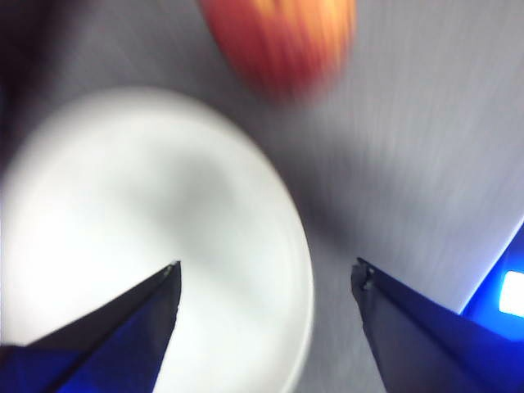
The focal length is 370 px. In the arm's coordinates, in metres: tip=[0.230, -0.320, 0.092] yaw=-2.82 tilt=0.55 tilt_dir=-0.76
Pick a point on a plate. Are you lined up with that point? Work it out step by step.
Plate: pixel (148, 237)
Where the gripper would land: (304, 262)
Offset right in the picture ≈ -0.096 m
Offset up in the picture ≈ 0.013 m
Picture right, in the arm's axes = (cos(yaw), sin(yaw)) = (cos(-2.82), sin(-2.82)) = (-0.949, -0.316)
Picture up, in the arm's axes = (-sin(yaw), cos(yaw)) = (0.316, -0.949)
Move = offset right · picture right + offset up · picture up = -0.096 · (-0.949, -0.316) + 0.013 · (0.316, -0.949) = (0.095, 0.018) m
New position = tip + move = (0.230, -0.320) + (0.095, 0.018) = (0.325, -0.302) m
Distance to move = √(0.095² + 0.018²) = 0.097 m
Lined up (within 0.02 m)? 0.097 ≥ 0.02, so no
